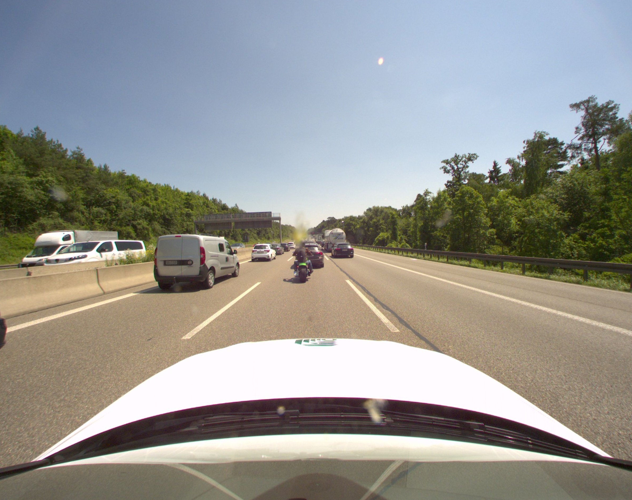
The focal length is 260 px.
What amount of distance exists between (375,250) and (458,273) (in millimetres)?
27451

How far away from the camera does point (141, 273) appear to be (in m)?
9.99

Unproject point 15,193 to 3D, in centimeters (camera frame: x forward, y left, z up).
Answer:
(3044, 3646, 680)

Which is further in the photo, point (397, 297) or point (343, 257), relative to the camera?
point (343, 257)

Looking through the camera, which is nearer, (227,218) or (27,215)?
(27,215)

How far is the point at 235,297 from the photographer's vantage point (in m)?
7.30

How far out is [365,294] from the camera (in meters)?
7.54

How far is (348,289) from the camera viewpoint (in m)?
8.39

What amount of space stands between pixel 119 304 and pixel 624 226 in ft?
98.0

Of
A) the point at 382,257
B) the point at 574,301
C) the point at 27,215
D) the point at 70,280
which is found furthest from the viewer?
the point at 27,215

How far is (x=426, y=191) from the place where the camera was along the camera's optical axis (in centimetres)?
4411

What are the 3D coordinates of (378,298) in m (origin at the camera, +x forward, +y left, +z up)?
(6.98, -1.69, -1.28)

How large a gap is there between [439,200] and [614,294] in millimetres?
32665

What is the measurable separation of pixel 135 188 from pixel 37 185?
24.8 metres

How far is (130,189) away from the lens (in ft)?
179

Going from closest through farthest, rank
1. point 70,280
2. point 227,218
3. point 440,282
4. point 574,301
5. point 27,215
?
point 574,301 → point 70,280 → point 440,282 → point 27,215 → point 227,218

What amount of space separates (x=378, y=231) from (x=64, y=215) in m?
68.4

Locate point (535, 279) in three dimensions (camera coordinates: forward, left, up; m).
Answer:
(9.77, -8.23, -1.09)

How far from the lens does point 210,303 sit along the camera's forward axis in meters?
6.71

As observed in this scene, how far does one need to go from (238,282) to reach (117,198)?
50.8 meters

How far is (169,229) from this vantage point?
65.1 meters

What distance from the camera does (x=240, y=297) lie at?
7.31m

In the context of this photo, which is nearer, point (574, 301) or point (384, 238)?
point (574, 301)
